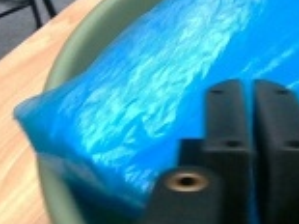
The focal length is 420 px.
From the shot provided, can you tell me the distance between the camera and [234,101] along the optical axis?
98 millimetres

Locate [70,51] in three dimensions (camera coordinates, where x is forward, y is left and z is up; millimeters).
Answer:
(177, 32, 25)

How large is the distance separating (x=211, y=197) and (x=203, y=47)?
7.4 cm

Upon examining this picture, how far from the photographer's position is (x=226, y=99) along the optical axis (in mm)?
99

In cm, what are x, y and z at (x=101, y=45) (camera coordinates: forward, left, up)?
(19.0, 2.1, 3.0)

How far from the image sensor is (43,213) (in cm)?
36.1

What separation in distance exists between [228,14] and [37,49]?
0.403m

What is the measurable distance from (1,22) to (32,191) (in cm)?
140.1

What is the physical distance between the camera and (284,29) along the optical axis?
5.31 inches

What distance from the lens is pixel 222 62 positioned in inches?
5.09

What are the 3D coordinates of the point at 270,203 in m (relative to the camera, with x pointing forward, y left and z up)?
(0.079, -0.024, -0.018)

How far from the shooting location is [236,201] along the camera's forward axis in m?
0.079

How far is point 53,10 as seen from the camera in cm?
118.4

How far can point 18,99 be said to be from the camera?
0.457m

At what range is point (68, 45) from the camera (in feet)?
0.588
